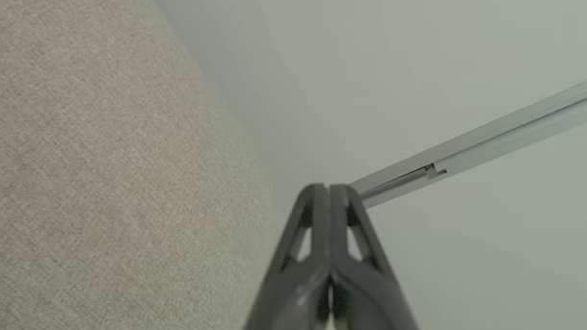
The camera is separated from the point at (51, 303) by one hundred ninety-seven millimetres.
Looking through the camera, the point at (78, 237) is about two hundred twenty millimetres away.
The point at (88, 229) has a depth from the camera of two hundred twenty-six millimetres.
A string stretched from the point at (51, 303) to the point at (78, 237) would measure thirty-two millimetres.
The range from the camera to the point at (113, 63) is two hundred eighty-nine millimetres.
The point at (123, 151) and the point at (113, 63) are fifty-eight millimetres apart.
